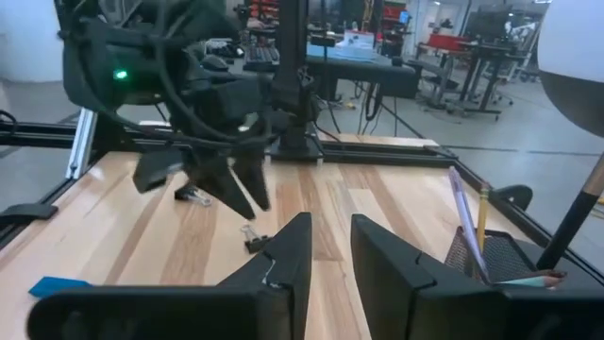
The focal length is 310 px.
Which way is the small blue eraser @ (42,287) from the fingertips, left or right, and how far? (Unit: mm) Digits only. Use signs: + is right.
-272
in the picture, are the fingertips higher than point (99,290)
yes
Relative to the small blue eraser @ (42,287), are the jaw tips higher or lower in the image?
higher
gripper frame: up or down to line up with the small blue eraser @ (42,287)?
down
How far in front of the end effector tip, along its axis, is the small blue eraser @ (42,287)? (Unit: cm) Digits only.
14.8
